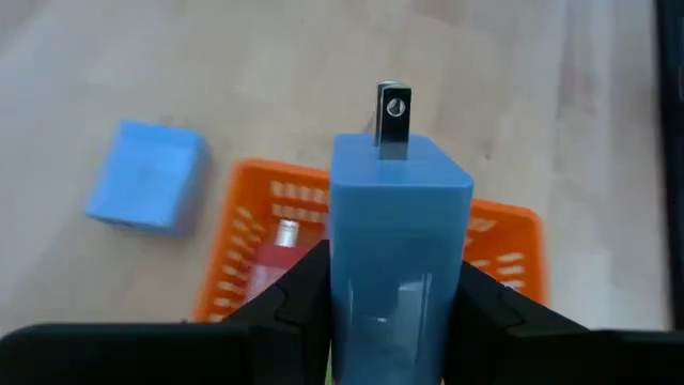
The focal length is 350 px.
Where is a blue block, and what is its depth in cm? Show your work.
Location: (145, 194)
Edge pixels: (137, 229), (159, 126)
Apparent size = sqrt((159 - 137)^2 + (229 - 126)^2) = 105 px
Physical size: about 5.7 cm
Distance from the camera = focal length * physical size / apparent size = 350 * 5.7 / 105 = 19.0 cm
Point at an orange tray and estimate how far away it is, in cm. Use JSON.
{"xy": [276, 190], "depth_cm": 17.6}
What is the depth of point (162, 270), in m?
0.190
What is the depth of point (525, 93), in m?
0.276
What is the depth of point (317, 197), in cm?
17.7
